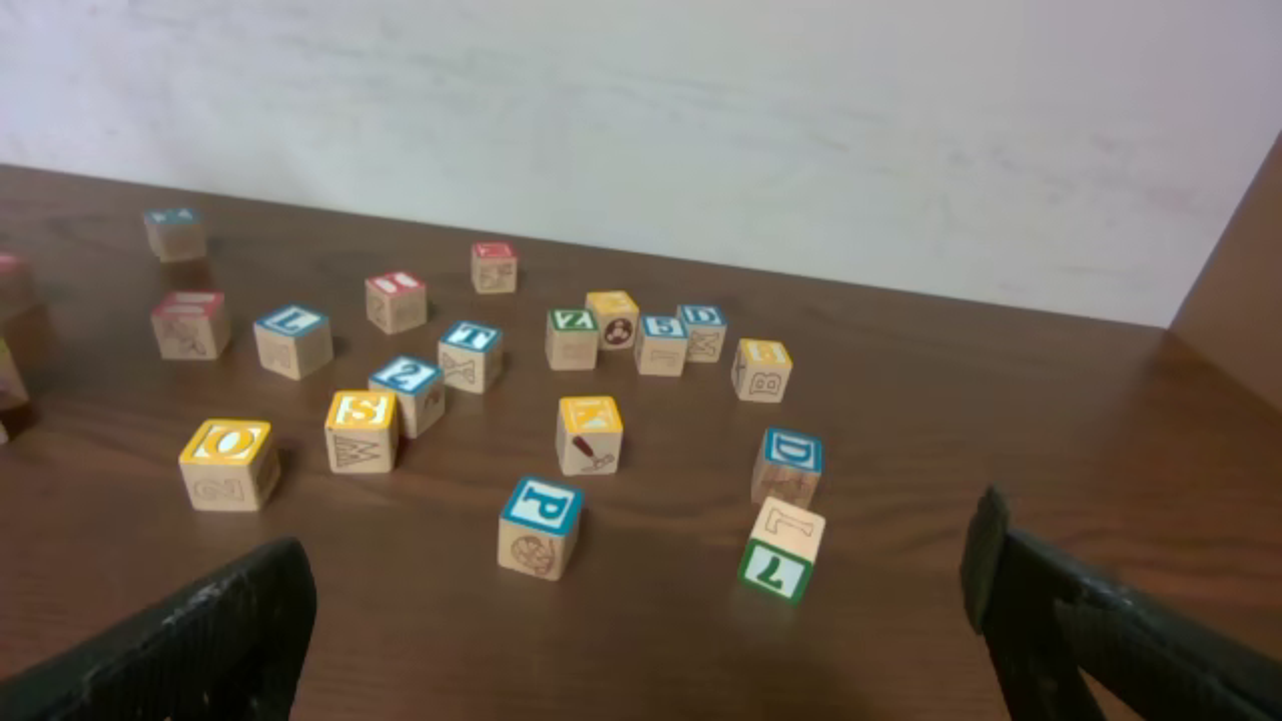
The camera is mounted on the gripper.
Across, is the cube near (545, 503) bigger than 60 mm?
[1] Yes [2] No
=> 2
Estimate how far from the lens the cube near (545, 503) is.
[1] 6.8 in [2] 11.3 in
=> 2
